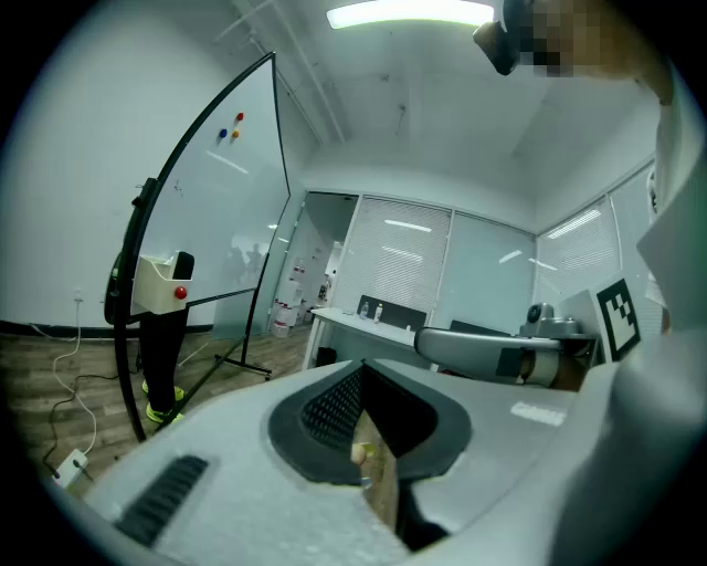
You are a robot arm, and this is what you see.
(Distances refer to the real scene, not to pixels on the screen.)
| est. distance the spot at pixel (398, 231) to the spot at pixel (483, 294) | 1.33 m. |
| depth at the spot at pixel (398, 231) | 2.10 m. |
| measured distance the spot at pixel (251, 200) to the spot at pixel (407, 213) | 1.89 m. |
| the spot at pixel (365, 137) observed depth | 2.42 m. |
| lens-to-spot at pixel (251, 200) distance | 0.72 m. |
| distance to the spot at pixel (298, 224) minus distance to the spot at pixel (407, 213) | 0.56 m. |
